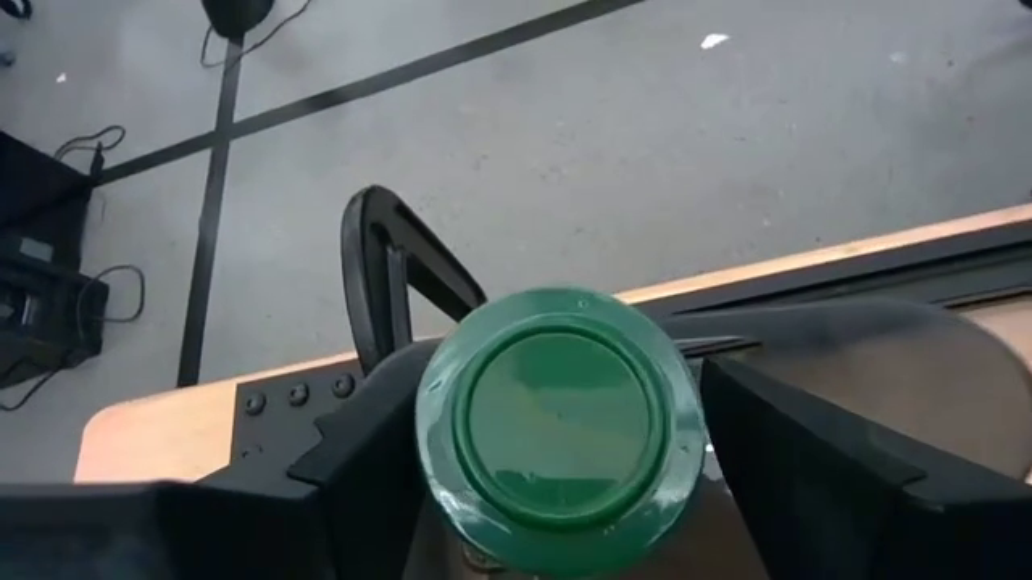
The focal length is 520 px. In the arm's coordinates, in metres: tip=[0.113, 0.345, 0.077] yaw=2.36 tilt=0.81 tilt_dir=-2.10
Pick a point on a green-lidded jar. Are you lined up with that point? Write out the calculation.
Green-lidded jar: pixel (560, 411)
Spot straight below the gripper: (568, 385)
Gap right in the picture ~ 0.003 m
Gap up in the picture ~ -0.011 m
Picture right, in the arm's axes = (cos(yaw), sin(yaw)) = (cos(2.36), sin(2.36)) = (-0.710, 0.704)
Picture up, in the arm's axes = (-sin(yaw), cos(yaw)) = (-0.704, -0.710)
Move = gap right * picture right + gap up * picture up = 0.003 * (-0.710, 0.704) + (-0.011) * (-0.704, -0.710) = (0.006, 0.010) m
Target = tip + move = (0.113, 0.345) + (0.006, 0.010) = (0.119, 0.355) m
Distance to move = sqrt(0.006**2 + 0.010**2) = 0.012 m
Lined up (within 0.02 m)? 0.012 < 0.02, so yes
